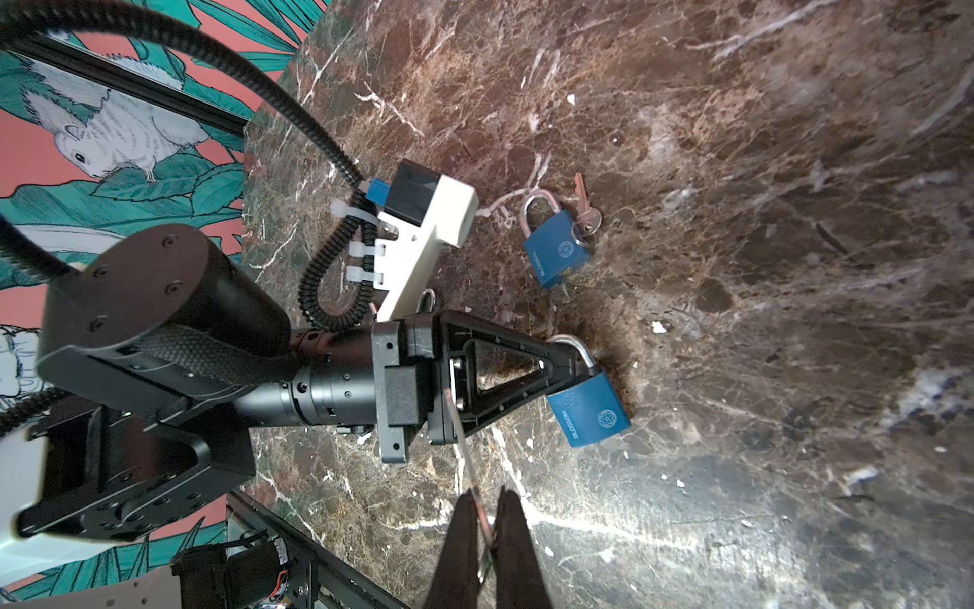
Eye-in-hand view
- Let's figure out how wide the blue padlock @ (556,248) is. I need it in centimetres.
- Around 3.6 centimetres, I'd say.
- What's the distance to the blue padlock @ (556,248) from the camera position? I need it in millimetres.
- 222 millimetres or so.
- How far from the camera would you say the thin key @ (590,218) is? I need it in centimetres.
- Looks like 22.0 centimetres.
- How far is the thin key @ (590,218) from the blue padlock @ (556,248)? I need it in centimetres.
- It comes to 2.8 centimetres.
